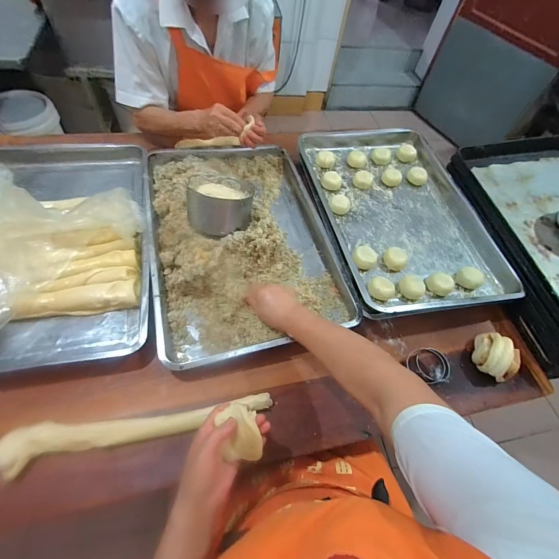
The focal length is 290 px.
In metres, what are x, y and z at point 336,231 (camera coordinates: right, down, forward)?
(0.128, -0.105, 0.662)

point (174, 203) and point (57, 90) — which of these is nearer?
point (174, 203)

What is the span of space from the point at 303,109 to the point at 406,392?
2261 millimetres

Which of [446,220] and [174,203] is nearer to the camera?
[174,203]

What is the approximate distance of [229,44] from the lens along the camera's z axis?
785 millimetres

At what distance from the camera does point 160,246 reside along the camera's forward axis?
64.5cm

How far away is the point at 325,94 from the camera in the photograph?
2.281 meters

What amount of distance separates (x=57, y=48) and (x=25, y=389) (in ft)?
5.340

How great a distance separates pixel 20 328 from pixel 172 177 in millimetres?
465

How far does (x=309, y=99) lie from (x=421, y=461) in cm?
246.2

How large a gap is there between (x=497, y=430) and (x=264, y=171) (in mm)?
1472

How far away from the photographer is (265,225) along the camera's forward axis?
611 mm

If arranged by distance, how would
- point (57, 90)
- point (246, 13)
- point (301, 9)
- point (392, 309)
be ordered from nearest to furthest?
point (392, 309)
point (246, 13)
point (57, 90)
point (301, 9)

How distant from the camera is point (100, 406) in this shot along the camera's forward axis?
49.2 cm

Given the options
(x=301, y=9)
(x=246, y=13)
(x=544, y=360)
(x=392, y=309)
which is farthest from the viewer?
(x=301, y=9)

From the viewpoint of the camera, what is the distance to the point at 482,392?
558mm

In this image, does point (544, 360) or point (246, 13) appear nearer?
point (544, 360)

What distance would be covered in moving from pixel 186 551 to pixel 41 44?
1.903 meters

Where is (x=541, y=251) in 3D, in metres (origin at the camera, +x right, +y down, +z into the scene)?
(0.613, -0.062, 0.695)

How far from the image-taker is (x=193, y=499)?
33.4 cm

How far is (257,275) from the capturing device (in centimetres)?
63.5

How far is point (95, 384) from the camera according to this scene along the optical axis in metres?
0.504

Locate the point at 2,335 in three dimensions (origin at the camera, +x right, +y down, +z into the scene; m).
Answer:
(-0.508, 0.104, 0.522)
